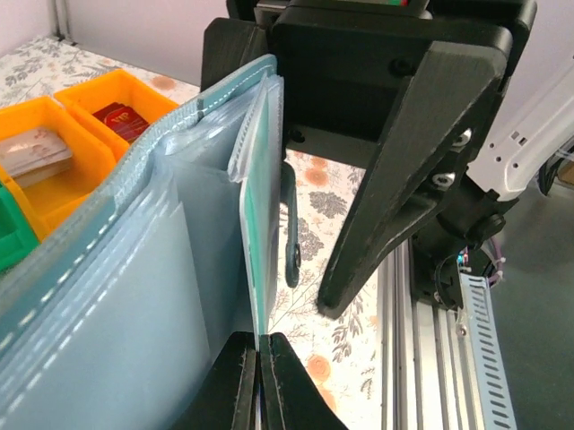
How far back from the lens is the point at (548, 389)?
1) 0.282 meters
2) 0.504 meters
2)
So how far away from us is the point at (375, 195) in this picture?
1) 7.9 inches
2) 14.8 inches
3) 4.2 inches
3)
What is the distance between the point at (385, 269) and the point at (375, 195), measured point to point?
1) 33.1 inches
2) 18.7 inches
2)
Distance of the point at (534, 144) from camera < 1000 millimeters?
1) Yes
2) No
1)
